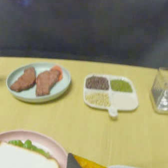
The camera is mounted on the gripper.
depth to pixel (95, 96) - 48.2cm
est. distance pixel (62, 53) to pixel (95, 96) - 38.7cm
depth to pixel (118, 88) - 52.4cm
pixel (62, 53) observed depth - 77.9cm
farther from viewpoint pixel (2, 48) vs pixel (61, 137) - pixel (2, 48)
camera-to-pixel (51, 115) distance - 43.1cm
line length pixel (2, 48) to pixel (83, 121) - 65.1cm
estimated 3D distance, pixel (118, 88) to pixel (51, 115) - 23.4cm
